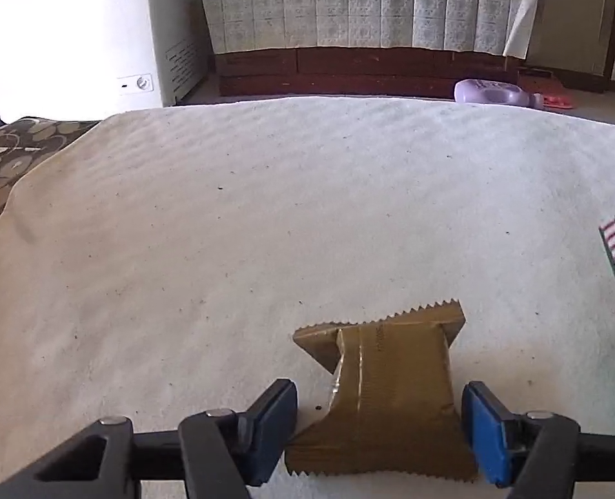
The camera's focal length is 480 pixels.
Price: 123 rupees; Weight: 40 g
(1) For this photo, is the spot at pixel (434, 69) or the spot at pixel (484, 249) closer to the camera?
Solution: the spot at pixel (484, 249)
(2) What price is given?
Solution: 123 rupees
(3) How far is the spot at pixel (164, 192) from where the picture was taken? No need to be exact.
Solution: ~12 inches
(4) Given the spot at pixel (114, 5) and the gold-brown snack packet at (382, 398), return the one closer to the camera.
Solution: the gold-brown snack packet at (382, 398)
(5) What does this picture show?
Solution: A small gold-brown sealed packet lies between two dark gripper fingers on a pale, speckled surface, with a white appliance-like box, a hanging cloth and a purple bottle in the background.
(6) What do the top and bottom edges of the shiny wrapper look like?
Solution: They are cut in a jagged, zigzag pattern.
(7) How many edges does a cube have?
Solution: 12 edges
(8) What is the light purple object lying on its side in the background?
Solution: A plastic bottle
